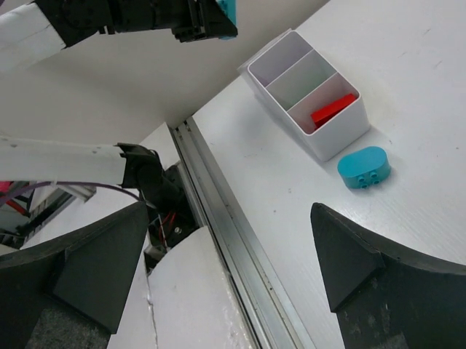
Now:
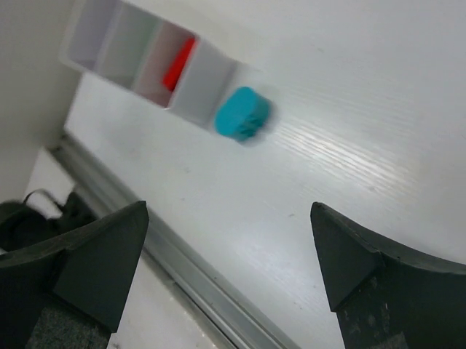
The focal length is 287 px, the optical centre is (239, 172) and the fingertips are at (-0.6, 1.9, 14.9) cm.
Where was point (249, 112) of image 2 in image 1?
[375, 167]
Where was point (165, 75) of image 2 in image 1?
[317, 112]
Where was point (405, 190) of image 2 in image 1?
out of view
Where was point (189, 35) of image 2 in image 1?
[351, 92]
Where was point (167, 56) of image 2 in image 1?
[326, 99]
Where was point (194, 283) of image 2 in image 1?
[248, 283]
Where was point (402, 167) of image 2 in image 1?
out of view
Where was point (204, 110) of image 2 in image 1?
[332, 151]
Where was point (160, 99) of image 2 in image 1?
[304, 128]
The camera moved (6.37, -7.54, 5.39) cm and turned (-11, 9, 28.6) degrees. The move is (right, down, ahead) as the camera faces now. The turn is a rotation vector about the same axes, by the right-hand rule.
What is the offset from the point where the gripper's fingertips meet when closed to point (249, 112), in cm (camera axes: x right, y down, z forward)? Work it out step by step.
Match in image 1: (375, 167)
Lens distortion: small
With the camera's turn undone = (375, 167) rotated by (11, -9, -28.6) degrees = (298, 62)
Disparity in y = 62 - 112 = -50 px
Pixels from centre = 62 - 172 = -110 px
Depth = (focal length × move down - pixels from centre × move ahead) / disparity = (287 × (-7.54) - (-110) × 5.39) / (-50) = (-2163.98 - (-592.9)) / (-50) = -1571.08 / (-50) = 31.4 cm
Right of the camera = (x - centre x) × depth / focal length = (249 - 239) × 31.4 / 287 = 1.1 cm
Down from the camera = (y - centre y) × depth / focal length = (112 - 172) × 31.4 / 287 = -6.6 cm
From the fingertips = (right, down, depth) - fingertips = (1.1, -6.6, 31.4) - (-0.6, 1.9, 14.9) = (1.7, -8.5, 16.5) cm
Would the fingertips close on that exact spot? no
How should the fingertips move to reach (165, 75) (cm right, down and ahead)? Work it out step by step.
Match in image 1: (317, 112)
Lens distortion: small
With the camera's turn undone = (317, 112) rotated by (11, -9, -28.6) degrees = (222, 34)
Disparity in x = 222 - 165 = 57 px
Pixels from centre = 222 - 239 = -17 px
Depth = (focal length × move right - pixels from centre × move ahead) / disparity = (287 × 6.37 - (-17) × 5.39) / 57 = (1828.19 - (-91.63)) / 57 = 1919.82 / 57 = 33.7 cm
Right of the camera = (x - centre x) × depth / focal length = (165 - 239) × 33.7 / 287 = -8.7 cm
Down from the camera = (y - centre y) × depth / focal length = (75 - 172) × 33.7 / 287 = -11.4 cm
From the fingertips = (right, down, depth) - fingertips = (-8.7, -11.4, 33.7) - (-0.6, 1.9, 14.9) = (-8.1, -13.3, 18.8) cm
Would the fingertips close on that exact spot? no
